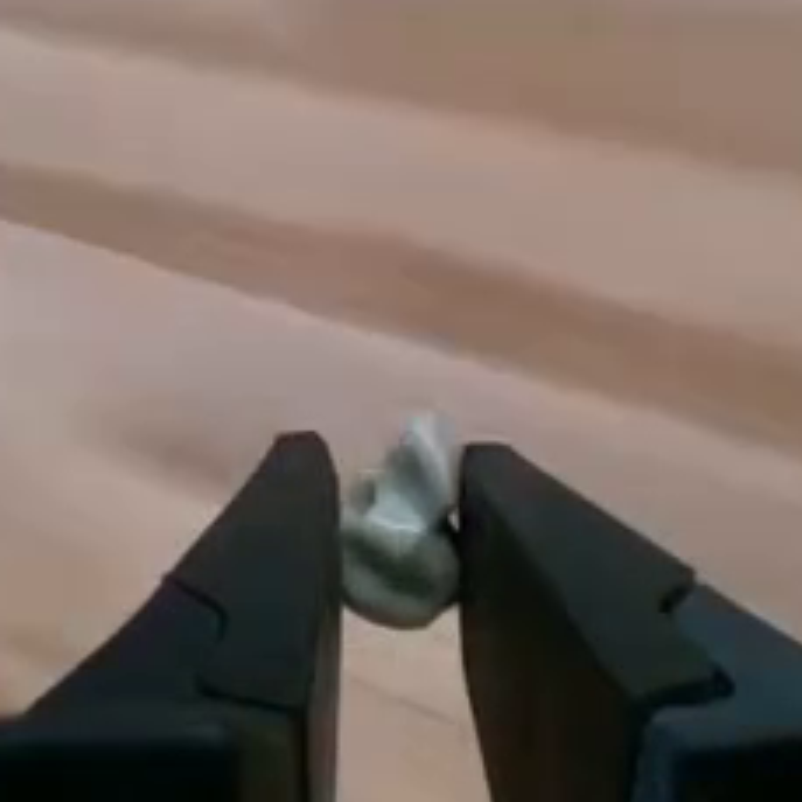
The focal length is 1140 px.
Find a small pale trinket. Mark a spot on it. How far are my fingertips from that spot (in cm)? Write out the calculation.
Where the fingertips would meet: at (417, 482), depth: about 10.9 cm
Small pale trinket: at (401, 523), depth: about 10.6 cm
Forward = object depth - fingertip depth = 10.6 - 10.9 = -0.3 cm
Right of the fingertips: about -0.2 cm
Down from the fingertips: about 0.3 cm
Total distance = sqrt(forward^2 + right^2 + down^2) = sqrt((-0.3)^2 + (-0.2)^2 + 0.3^2) = 0.5 cm
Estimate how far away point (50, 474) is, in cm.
24.7
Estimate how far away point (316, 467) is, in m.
0.097
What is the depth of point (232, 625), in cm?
6.8
